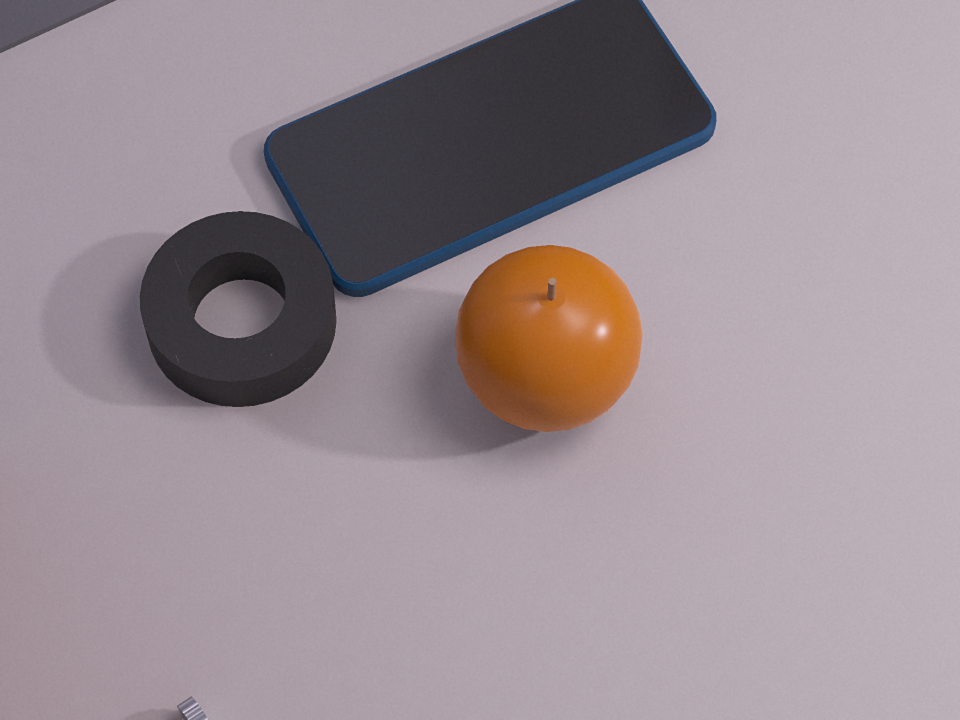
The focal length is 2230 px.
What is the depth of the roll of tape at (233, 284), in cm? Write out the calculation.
True span: about 6.6 cm
Opposite edges: (216, 214), (263, 403)
Span in pixels = sqrt((263 - 216)^2 + (403 - 214)^2) = 195 px
Distance from the camera = focal length * true span / span in pixels = 2230 * 6.6 / 195 = 75.5 cm
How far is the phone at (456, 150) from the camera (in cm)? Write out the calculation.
True span: about 14.7 cm
Opposite edges: (298, 222), (676, 52)
Span in pixels = sqrt((676 - 298)^2 + (222 - 52)^2) = 414 px
Distance from the camera = focal length * true span / span in pixels = 2230 * 14.7 / 414 = 79.2 cm
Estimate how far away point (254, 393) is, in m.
0.72
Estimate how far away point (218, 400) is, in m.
0.72
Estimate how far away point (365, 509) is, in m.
0.71
